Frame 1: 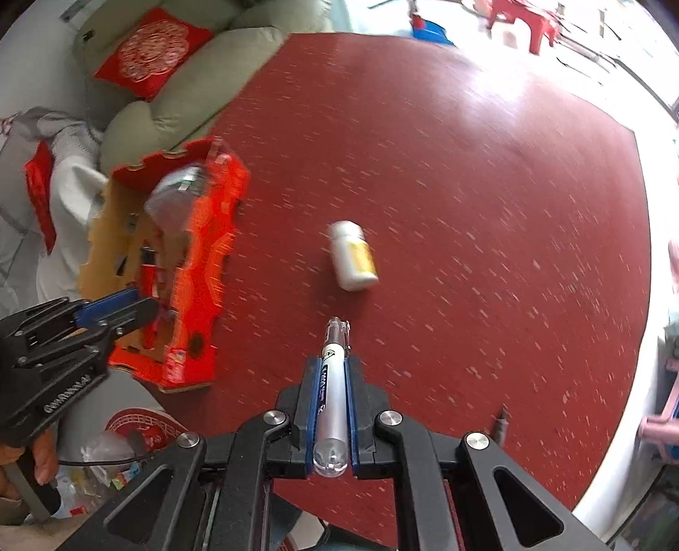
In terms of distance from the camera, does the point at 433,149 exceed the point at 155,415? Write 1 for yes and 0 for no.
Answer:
0
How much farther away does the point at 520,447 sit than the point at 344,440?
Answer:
About 5.5 in further away.
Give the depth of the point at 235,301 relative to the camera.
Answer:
Depth: 12.5 in.
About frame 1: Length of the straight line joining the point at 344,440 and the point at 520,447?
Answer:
Around 10.8 in, point to point.
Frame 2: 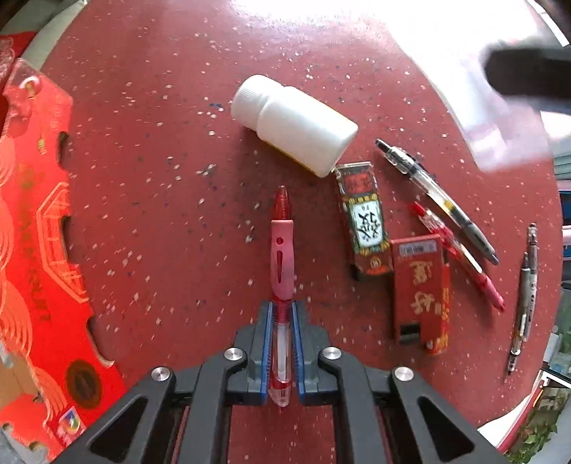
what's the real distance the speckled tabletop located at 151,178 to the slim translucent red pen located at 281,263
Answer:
Somewhere around 3.7 in.
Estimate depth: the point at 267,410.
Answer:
4.9 in, roughly.
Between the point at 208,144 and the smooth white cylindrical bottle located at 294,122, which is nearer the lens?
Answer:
The smooth white cylindrical bottle located at 294,122 is nearer.
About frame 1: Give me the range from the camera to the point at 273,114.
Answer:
Its depth is about 15.1 in.
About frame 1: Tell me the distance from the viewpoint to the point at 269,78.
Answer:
Around 16.4 in.
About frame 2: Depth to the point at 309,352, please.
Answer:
Close to 3.1 in.
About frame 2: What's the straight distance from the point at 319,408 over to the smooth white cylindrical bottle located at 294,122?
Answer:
That's roughly 6.7 in.
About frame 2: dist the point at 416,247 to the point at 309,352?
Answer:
My estimate is 3.5 in.
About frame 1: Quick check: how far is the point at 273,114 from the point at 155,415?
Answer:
About 27.5 in, straight-line.
